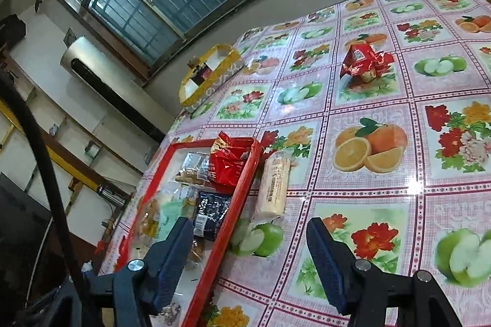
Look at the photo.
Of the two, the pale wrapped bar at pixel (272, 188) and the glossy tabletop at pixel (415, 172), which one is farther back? The pale wrapped bar
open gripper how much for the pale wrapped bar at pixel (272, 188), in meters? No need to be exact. Approx. 0.03 meters
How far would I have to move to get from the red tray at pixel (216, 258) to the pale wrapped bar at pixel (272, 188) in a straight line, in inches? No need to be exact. Approx. 4 inches
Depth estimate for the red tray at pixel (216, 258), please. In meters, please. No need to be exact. Approx. 0.22 meters
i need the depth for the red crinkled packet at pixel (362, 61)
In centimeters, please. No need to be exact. Approx. 24 centimeters
